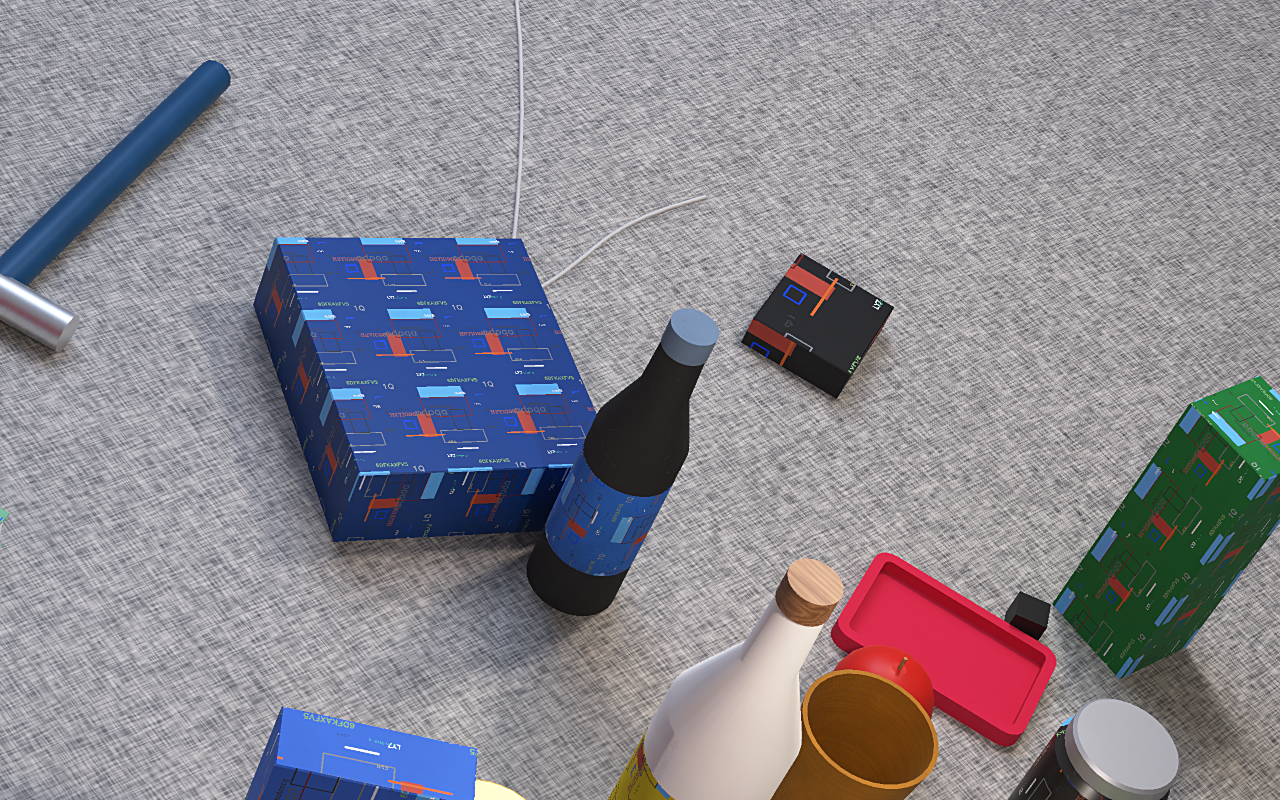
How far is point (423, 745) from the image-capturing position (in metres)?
1.322

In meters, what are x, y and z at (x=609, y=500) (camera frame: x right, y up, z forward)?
(-0.018, -0.060, 1.604)

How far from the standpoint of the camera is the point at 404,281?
5.708 feet

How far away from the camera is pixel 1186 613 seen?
1.781 metres

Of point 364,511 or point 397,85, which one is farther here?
point 397,85

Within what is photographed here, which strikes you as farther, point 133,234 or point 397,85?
point 397,85

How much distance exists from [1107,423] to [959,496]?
0.573ft

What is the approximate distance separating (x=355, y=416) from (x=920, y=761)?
1.318 feet

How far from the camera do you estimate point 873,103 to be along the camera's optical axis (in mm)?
2174

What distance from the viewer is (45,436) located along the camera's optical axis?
1631 mm

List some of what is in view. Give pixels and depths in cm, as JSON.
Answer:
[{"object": "box", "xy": [817, 325], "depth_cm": 191.1}]

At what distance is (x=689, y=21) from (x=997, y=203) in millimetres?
290

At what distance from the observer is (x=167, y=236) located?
5.869 feet

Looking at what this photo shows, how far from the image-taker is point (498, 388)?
1.700 meters

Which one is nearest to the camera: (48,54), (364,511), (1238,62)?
(364,511)

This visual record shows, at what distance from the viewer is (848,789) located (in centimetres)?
153.2

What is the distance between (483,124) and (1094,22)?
2.182 feet

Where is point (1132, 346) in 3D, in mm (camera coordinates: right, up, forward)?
(381, 41, 2064)
